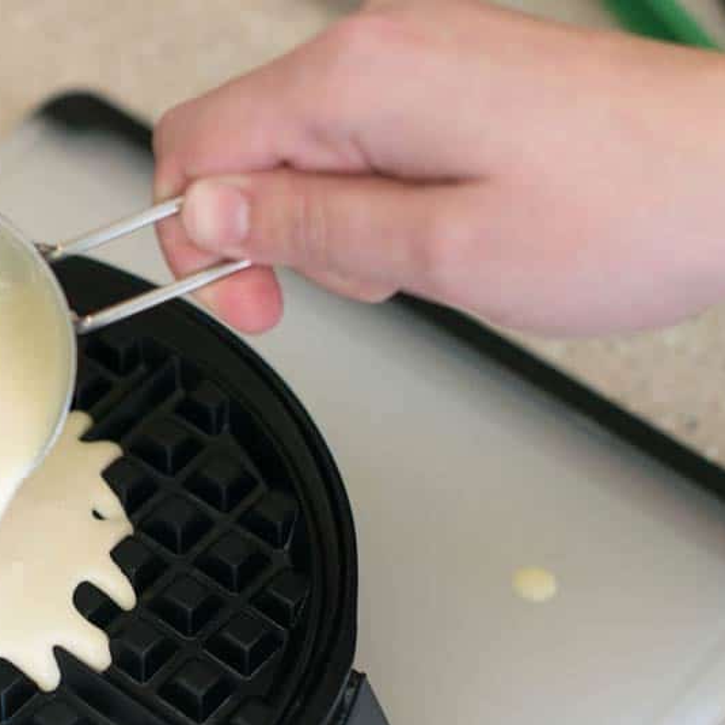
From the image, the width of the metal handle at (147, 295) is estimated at 0.9 in.
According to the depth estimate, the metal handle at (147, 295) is 25.5 in from the camera.
